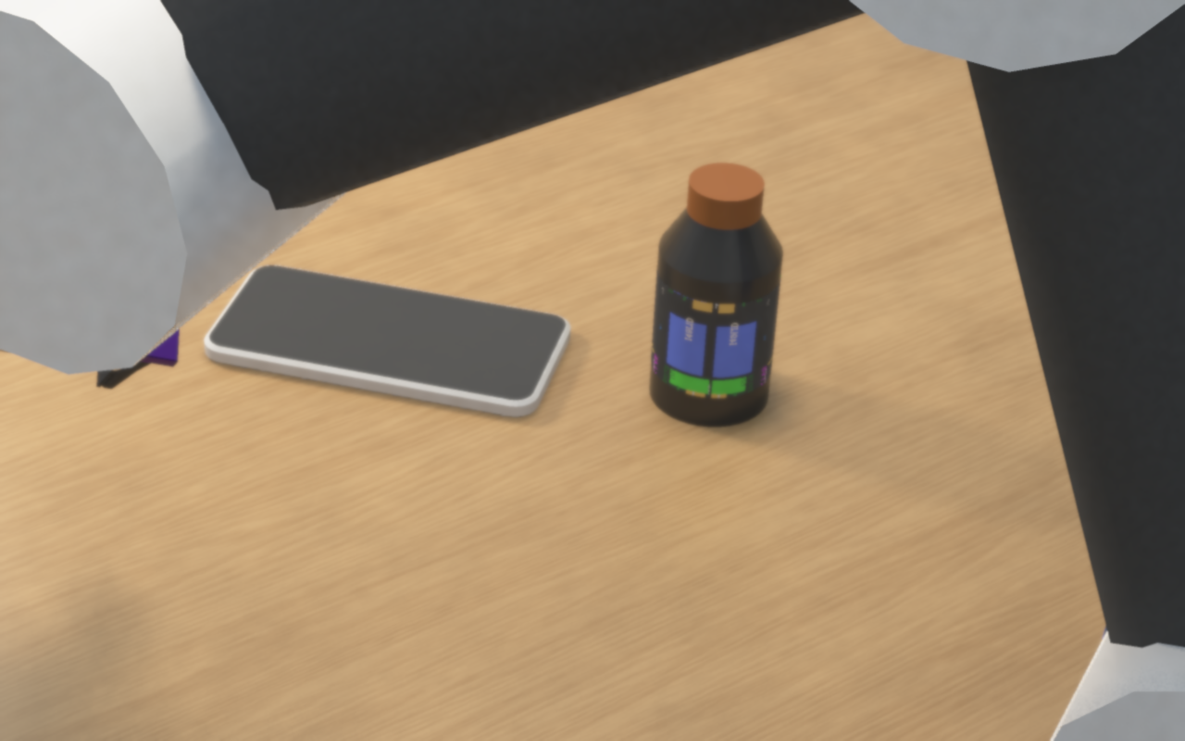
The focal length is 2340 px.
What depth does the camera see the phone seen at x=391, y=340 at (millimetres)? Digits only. 986
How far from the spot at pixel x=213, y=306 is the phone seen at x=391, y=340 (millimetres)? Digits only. 87
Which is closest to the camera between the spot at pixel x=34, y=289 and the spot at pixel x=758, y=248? spot at pixel x=34, y=289
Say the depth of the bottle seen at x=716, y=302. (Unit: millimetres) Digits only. 923
